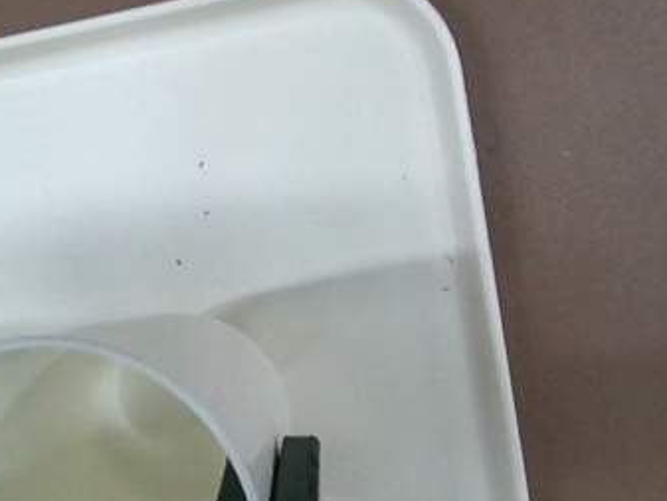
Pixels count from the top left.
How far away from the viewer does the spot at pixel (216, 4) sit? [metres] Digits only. 0.217
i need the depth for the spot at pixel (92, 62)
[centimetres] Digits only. 23.0
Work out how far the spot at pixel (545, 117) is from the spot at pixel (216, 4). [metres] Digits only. 0.099
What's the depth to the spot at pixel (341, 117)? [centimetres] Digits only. 21.9
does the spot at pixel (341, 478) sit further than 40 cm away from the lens No.
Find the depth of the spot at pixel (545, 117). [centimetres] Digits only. 21.3
